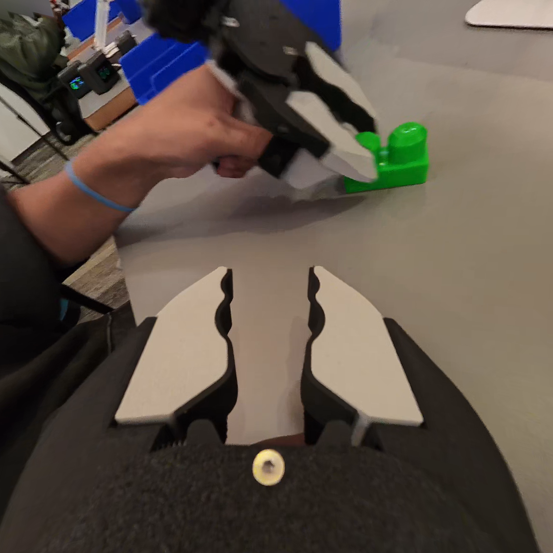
distance from camera to the blue bin at (321, 10)?
Answer: 13.9 inches
The surface at (97, 24) is it farther from camera than the surface at (127, 501)? Write 1 for yes and 0 for no.
Answer: 1
camera distance: the surface at (495, 301) less than the surface at (310, 408)? Write 1 for yes and 0 for no.
Answer: 0
How far away from the viewer does the surface at (131, 10) sit?
Answer: 45.7 inches
Given 4 inches, is the surface at (228, 93) nearer the camera than that? Write 1 for yes and 0 for no.
Answer: 0
